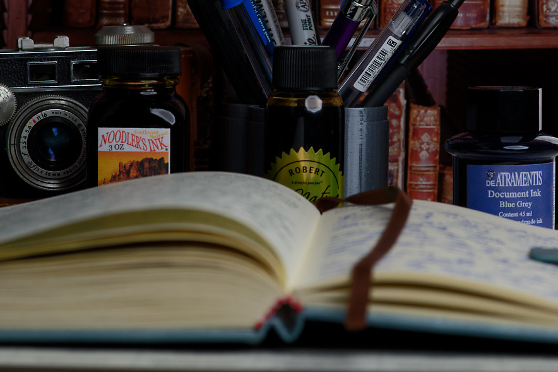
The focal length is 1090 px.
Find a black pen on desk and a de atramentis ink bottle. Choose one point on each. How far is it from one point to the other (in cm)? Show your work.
Black pen on desk: at (223, 40), depth ~ 47.1 cm
De atramentis ink bottle: at (505, 156), depth ~ 43.1 cm
Gap across the image ~ 12.5 cm
Depth gap = 47.1 - 43.1 = 4.0 cm
Straight-line distance = sqrt(gap across the image**2 + depth gap**2) = sqrt(12.5**2 + 4.0**2) = 13.1 cm
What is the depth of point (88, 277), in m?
0.323
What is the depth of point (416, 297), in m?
0.310
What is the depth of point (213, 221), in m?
0.327
